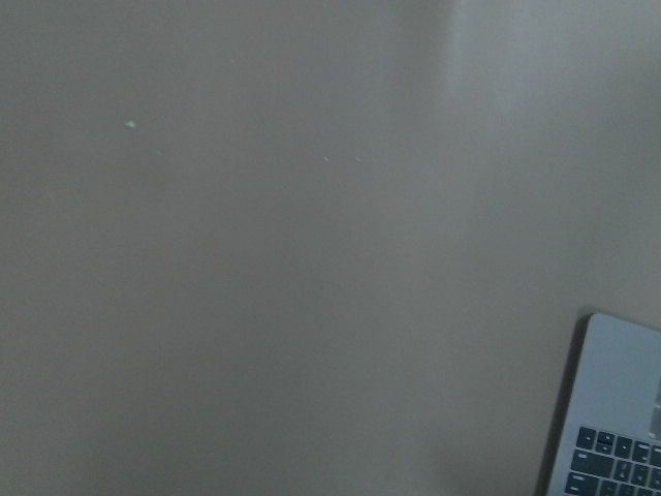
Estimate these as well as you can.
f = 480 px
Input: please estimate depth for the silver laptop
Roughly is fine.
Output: About 39 cm.
